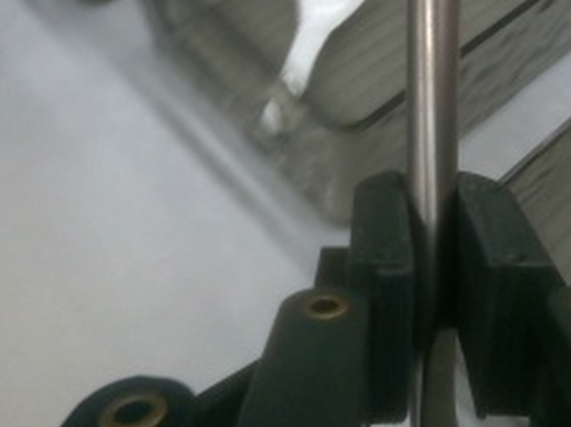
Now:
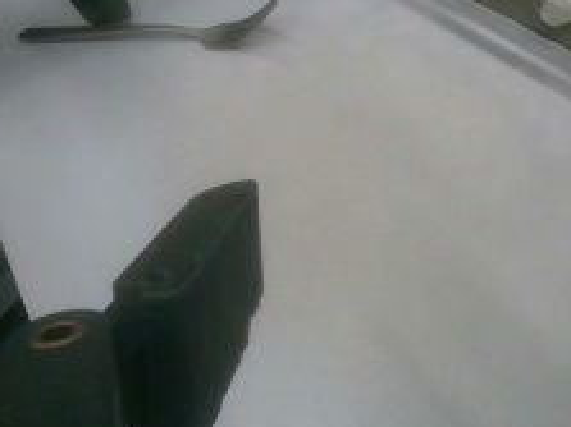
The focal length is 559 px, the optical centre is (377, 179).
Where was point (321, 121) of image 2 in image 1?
out of view
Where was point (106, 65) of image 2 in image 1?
out of view
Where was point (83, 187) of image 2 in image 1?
out of view
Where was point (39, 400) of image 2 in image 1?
on the gripper
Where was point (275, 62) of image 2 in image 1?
out of view
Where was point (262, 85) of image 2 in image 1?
out of view
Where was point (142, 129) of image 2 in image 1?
out of view
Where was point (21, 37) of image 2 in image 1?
out of view
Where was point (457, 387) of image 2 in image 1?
out of view
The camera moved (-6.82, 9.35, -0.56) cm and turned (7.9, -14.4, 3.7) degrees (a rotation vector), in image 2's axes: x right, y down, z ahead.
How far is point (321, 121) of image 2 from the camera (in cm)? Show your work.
Same point in image 1: out of view, so can't triangulate
Depth by eye ≈ 26.0 cm
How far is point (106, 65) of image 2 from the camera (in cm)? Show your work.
Same point in image 1: out of view, so can't triangulate
Depth by eye ≈ 31.7 cm
